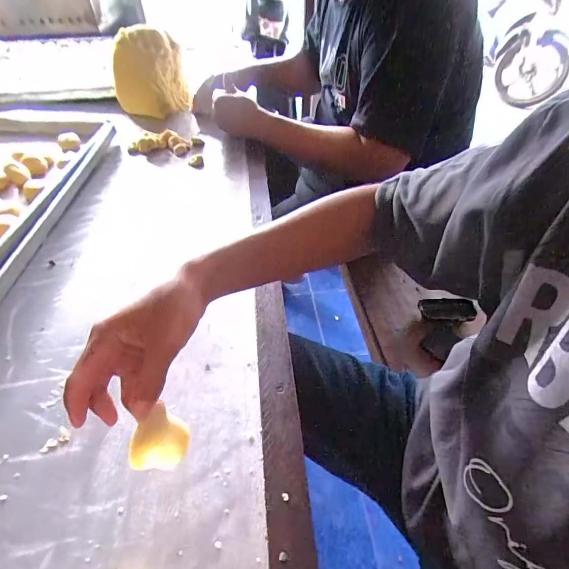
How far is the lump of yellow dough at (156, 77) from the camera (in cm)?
82.1
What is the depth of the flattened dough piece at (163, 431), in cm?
28.0
